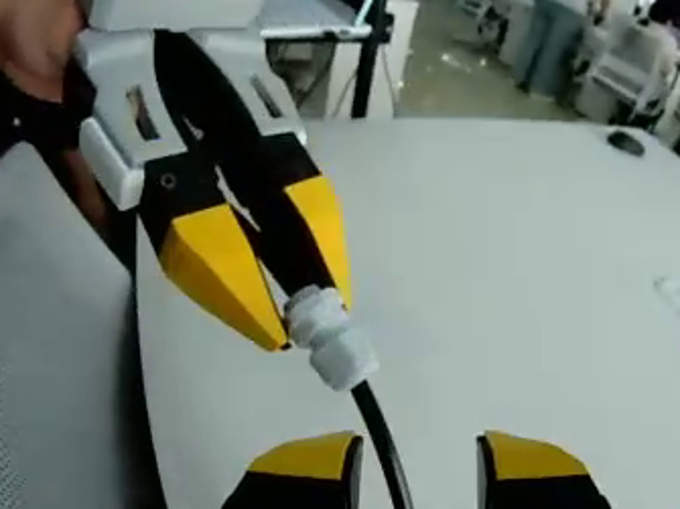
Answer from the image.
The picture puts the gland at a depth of 5 inches.
